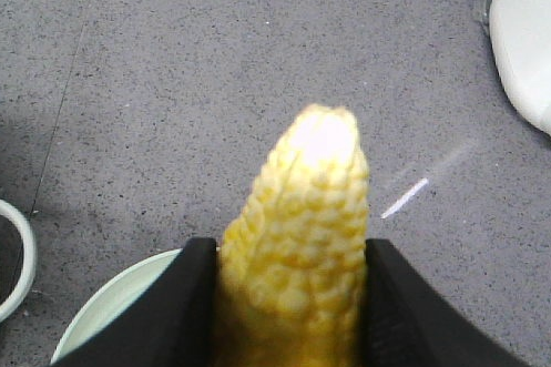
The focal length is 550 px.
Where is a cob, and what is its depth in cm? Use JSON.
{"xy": [285, 365], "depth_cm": 10.3}
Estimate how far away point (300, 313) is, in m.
0.101
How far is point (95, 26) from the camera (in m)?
0.487
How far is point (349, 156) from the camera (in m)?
0.102
